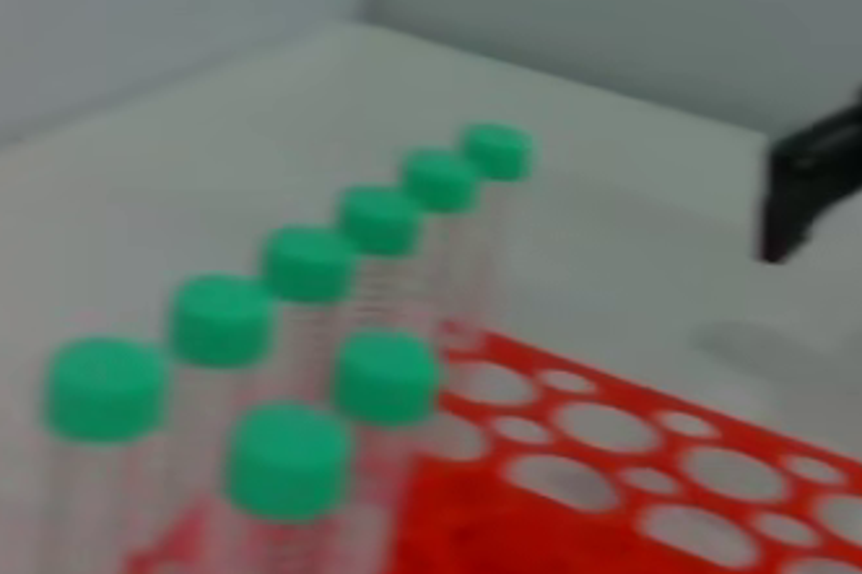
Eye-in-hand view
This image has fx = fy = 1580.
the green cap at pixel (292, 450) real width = 2.0 centimetres.
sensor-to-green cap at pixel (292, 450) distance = 26.0 centimetres.
